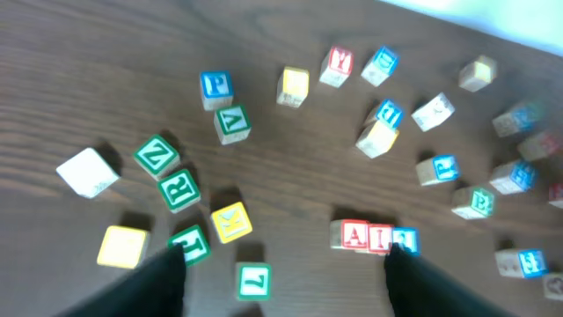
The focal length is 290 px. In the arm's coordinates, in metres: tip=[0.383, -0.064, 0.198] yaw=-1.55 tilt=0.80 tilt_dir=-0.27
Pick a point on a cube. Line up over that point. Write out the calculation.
Cube: at (215, 84)
Going straight down, the gripper lands at: (222, 251)
Offset right in the image ~ -0.022 m
Offset up in the image ~ 0.163 m
Image right, in the arm's axes = (cos(yaw), sin(yaw)) = (cos(-1.55), sin(-1.55)) = (0.021, -1.000)
Image up, in the arm's axes = (-sin(yaw), cos(yaw)) = (1.000, 0.021)
Move = offset right * image right + offset up * image up = -0.022 * (0.021, -1.000) + 0.163 * (1.000, 0.021) = (0.163, 0.025) m
Goal = tip + move = (0.383, -0.064) + (0.163, 0.025) = (0.546, -0.039) m
Length of the move = sqrt(0.163**2 + 0.025**2) = 0.165 m
Lined up before the move (within 0.02 m)? 0.165 >= 0.02, so no
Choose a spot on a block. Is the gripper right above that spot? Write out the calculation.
Block: at (86, 173)
Going straight down, the gripper lands at: (222, 251)
Offset right in the image ~ -0.122 m
Offset up in the image ~ 0.064 m
Image right, in the arm's axes = (cos(yaw), sin(yaw)) = (cos(-1.55), sin(-1.55)) = (0.021, -1.000)
Image up, in the arm's axes = (-sin(yaw), cos(yaw)) = (1.000, 0.021)
Move = offset right * image right + offset up * image up = -0.122 * (0.021, -1.000) + 0.064 * (1.000, 0.021) = (0.061, 0.123) m
Goal = tip + move = (0.383, -0.064) + (0.061, 0.123) = (0.444, 0.059) m
Length of the move = sqrt(0.061**2 + 0.123**2) = 0.137 m
Lined up (within 0.02 m)? 0.137 >= 0.02, so no
